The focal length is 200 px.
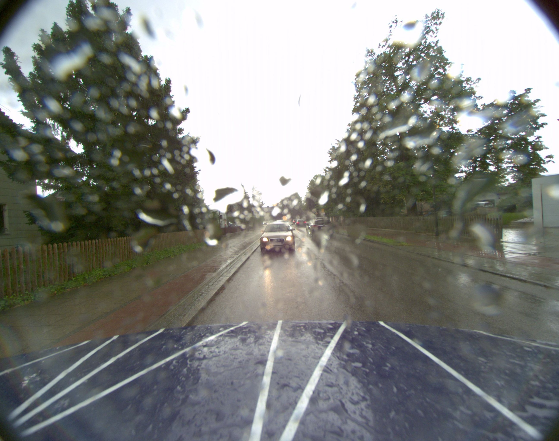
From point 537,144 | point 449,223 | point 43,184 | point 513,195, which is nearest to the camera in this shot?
point 43,184

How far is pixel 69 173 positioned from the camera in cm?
727

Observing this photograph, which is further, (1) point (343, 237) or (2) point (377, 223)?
(2) point (377, 223)

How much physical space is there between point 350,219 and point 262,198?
32143 mm

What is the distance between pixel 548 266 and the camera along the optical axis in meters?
5.08

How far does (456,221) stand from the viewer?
9.70 m

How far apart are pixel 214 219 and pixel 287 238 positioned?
22.5ft

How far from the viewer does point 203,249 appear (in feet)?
39.2

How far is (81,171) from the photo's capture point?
6.91 meters

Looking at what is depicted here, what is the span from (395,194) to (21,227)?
20.8 meters

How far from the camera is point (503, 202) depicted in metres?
27.9

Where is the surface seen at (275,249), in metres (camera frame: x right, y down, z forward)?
(-0.23, 1.23, 9.12)

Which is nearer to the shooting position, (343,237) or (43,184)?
(43,184)

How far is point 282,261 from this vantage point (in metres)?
7.80

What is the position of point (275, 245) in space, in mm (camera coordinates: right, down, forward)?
(-238, 1043, 9121)

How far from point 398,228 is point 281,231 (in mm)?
9157

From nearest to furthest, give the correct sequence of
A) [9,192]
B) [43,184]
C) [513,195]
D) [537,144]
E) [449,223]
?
[43,184] → [9,192] → [449,223] → [537,144] → [513,195]

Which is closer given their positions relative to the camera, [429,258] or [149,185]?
[429,258]

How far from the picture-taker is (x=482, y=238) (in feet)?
28.1

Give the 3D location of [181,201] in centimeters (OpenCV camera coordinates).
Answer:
(-442, -93, 877)

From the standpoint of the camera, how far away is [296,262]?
298 inches

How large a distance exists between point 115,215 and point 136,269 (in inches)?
82.7

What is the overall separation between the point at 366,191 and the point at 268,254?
1382 centimetres
